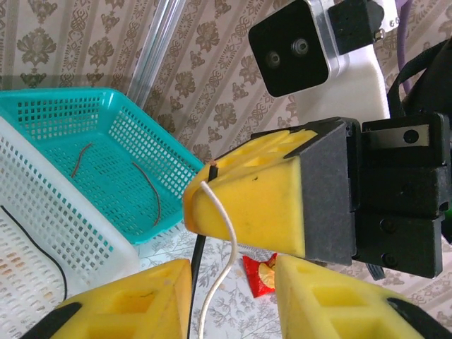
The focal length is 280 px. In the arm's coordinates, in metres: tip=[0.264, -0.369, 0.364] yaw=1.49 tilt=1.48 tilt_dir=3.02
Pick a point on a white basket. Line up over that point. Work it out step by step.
White basket: at (94, 256)
Going straight down, the gripper lands at: (233, 270)
Error right in the image ≈ -0.063 m
Error up in the image ≈ 0.186 m
Image right, in the arm's axes = (cos(yaw), sin(yaw)) = (cos(1.49), sin(1.49)) = (0.081, 0.997)
Image up, in the arm's axes = (-sin(yaw), cos(yaw)) = (-0.997, 0.081)
Move = error right × image right + error up × image up = -0.063 × (0.081, 0.997) + 0.186 × (-0.997, 0.081) = (-0.191, -0.048) m
Goal = tip + move = (0.264, -0.369) + (-0.191, -0.048) = (0.073, -0.417) m
Distance to move = √((-0.191)² + (-0.048)²) = 0.197 m
Lined up before moving (within 0.02 m)? 0.197 ≥ 0.02, so no
